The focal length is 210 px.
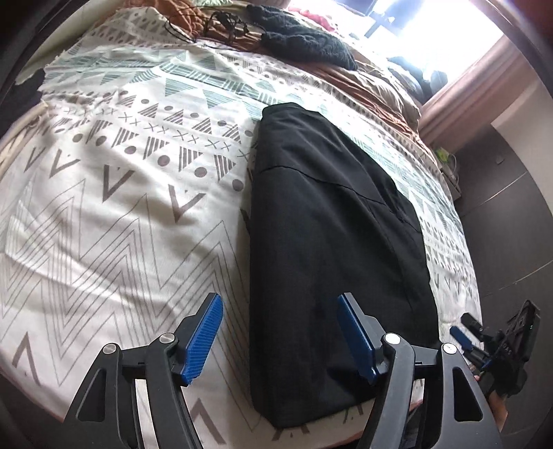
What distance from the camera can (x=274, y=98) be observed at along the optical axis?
1.257ft

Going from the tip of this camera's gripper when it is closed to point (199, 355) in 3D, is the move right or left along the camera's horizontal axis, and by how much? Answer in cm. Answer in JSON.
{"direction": "left", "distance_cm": 3.2}

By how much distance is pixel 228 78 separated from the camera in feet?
1.130

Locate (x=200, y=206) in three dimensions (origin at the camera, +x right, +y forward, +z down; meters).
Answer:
(-0.073, 0.191, -0.032)

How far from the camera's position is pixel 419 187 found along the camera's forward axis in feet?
1.793

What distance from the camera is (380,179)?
0.265 m

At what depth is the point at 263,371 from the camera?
0.412 ft

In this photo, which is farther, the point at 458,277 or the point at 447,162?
the point at 447,162

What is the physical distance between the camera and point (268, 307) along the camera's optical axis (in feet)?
0.454

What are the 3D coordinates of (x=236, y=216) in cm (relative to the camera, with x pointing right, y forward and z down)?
(-4.0, 20.5, -2.3)

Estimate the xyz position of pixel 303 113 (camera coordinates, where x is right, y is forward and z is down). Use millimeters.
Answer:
(37, 264, -181)

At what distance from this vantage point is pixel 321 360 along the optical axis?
13.7cm

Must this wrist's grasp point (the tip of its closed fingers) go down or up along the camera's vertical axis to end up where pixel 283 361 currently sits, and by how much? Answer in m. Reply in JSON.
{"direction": "down", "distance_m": 0.046}

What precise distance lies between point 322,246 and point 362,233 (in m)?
0.050

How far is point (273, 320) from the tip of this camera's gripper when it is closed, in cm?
1.9

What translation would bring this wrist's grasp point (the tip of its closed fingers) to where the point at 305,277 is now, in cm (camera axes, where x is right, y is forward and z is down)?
(2.1, 2.3, -0.7)

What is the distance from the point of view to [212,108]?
276mm

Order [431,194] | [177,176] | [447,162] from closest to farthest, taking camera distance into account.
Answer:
1. [177,176]
2. [431,194]
3. [447,162]

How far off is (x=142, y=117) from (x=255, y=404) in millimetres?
345

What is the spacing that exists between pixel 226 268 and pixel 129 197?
4.49 inches

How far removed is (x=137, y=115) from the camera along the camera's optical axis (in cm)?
20.2

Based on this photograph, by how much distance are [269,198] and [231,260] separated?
0.063 meters

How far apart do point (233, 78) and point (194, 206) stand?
0.348 m

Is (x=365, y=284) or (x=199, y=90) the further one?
(x=199, y=90)

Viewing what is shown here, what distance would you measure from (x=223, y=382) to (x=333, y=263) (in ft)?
0.433

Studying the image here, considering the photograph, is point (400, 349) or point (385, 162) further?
point (385, 162)

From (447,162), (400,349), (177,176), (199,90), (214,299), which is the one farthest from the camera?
(447,162)
